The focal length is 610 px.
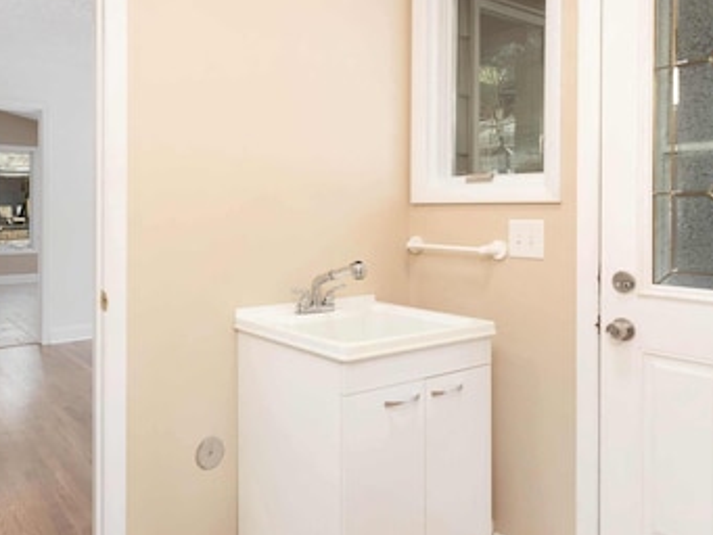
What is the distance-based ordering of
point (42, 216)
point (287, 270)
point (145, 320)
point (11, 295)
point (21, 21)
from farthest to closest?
point (11, 295) > point (42, 216) > point (21, 21) > point (287, 270) > point (145, 320)

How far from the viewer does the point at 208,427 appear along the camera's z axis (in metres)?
2.02

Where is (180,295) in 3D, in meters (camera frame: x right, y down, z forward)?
(-0.57, 0.09, 1.92)

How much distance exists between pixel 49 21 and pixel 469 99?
327cm

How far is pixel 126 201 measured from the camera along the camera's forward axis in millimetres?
1763

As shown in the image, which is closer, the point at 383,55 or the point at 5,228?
the point at 383,55

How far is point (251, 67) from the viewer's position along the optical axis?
202 cm

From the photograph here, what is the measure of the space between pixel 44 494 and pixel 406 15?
2597 millimetres

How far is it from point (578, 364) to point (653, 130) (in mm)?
754

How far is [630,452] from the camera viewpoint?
200 centimetres

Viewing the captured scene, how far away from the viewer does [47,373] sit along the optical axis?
4447 millimetres

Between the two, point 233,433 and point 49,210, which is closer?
point 233,433

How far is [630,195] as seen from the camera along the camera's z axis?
75.9 inches

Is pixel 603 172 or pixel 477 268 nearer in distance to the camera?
pixel 603 172

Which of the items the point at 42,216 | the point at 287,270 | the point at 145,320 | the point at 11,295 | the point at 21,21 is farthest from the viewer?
the point at 11,295

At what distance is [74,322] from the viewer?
5.39 m

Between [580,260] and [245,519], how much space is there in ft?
4.53

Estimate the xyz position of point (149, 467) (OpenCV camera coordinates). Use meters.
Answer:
(-0.65, 0.62, 1.88)

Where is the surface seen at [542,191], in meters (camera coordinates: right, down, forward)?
(0.61, -0.26, 2.11)

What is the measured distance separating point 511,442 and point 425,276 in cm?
67

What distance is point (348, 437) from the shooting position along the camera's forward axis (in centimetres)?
170

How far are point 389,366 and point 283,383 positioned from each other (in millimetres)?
340

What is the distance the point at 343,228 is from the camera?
2346 mm
